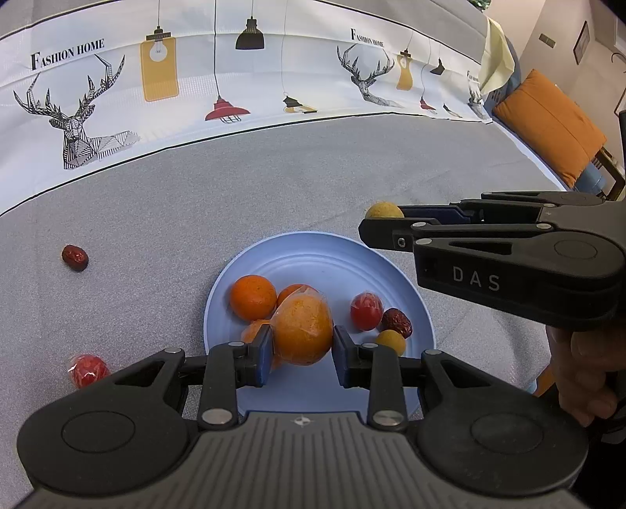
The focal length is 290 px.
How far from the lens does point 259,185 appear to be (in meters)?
0.341

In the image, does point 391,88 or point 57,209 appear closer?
point 57,209

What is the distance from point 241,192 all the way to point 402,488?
0.328 metres

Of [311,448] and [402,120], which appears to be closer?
[311,448]

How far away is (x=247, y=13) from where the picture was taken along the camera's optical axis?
1.196 feet

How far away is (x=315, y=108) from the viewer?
504 mm

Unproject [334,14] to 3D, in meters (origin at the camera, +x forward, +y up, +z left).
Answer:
(0.440, 0.510, -0.061)

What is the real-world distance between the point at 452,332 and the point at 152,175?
0.392 m

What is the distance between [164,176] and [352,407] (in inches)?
12.72

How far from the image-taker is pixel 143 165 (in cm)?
32.0

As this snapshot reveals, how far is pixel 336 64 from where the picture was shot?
52.9 cm

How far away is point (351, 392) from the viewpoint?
219mm

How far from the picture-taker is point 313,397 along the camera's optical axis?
0.210 meters

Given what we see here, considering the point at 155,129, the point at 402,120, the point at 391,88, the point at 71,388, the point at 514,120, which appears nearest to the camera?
the point at 71,388

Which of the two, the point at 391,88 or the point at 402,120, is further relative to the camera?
the point at 391,88

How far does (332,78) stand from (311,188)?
366 mm

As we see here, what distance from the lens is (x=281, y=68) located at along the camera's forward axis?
0.471 meters

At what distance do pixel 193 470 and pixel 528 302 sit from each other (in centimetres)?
10.0

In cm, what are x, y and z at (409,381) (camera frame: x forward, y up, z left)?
(9.1, -4.2, -3.7)

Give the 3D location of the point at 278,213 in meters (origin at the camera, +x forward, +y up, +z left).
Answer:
(0.322, 0.053, 0.030)

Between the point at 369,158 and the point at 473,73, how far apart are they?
2.769 ft

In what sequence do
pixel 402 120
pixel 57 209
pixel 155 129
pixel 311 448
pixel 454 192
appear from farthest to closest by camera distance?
pixel 402 120
pixel 454 192
pixel 155 129
pixel 57 209
pixel 311 448

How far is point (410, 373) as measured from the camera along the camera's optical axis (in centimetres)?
9.1
